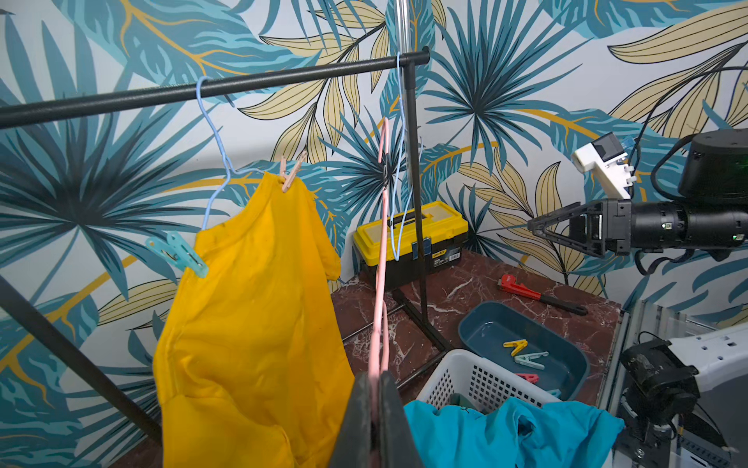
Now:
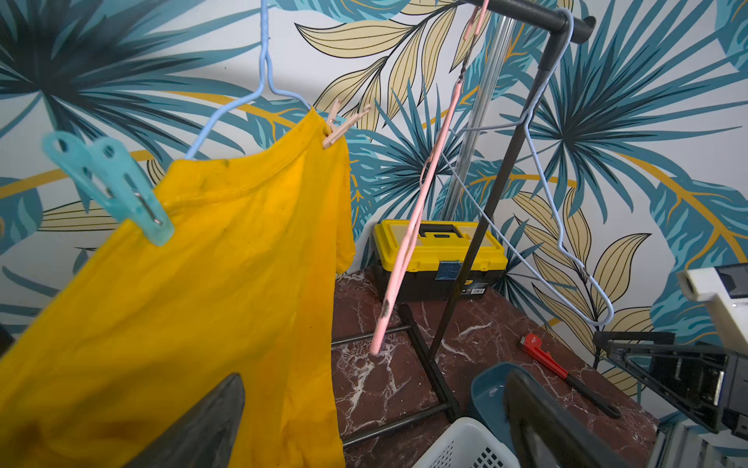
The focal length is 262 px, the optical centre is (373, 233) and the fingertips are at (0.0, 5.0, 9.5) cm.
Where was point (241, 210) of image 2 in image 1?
[240, 248]
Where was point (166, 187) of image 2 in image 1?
[198, 247]
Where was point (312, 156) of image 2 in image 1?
[276, 201]
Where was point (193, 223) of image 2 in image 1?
[216, 262]
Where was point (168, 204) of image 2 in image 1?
[202, 255]
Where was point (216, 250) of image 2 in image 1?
[233, 274]
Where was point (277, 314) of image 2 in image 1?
[287, 315]
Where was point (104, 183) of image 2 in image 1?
[173, 253]
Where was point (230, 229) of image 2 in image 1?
[237, 260]
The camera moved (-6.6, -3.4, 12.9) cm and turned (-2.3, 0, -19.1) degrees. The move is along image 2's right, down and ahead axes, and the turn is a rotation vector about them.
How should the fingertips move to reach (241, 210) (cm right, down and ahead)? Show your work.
In image 1: (240, 248)
Lens distortion: small, but non-square pixels can throw off triangulation
Estimated depth ≈ 18.0 cm
Right of the camera ≈ -9.1 cm
Down from the camera ≈ -1.4 cm
Offset = (right, down, depth) - fingertips = (-9.1, -1.4, 18.0) - (0.0, 5.0, 9.5) = (-9.1, -6.4, 8.5) cm
Between the fingers? no
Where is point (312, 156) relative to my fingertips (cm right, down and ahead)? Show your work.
In image 1: (276, 201)
Lens distortion: small, but non-square pixels can throw off triangulation
Estimated depth ≈ 27.0 cm
Right of the camera ≈ -6.3 cm
Down from the camera ≈ -7.4 cm
Offset = (right, down, depth) - fingertips = (-6.3, -7.4, 27.0) - (0.0, 5.0, 9.5) = (-6.3, -12.4, 17.5) cm
Between the fingers? no
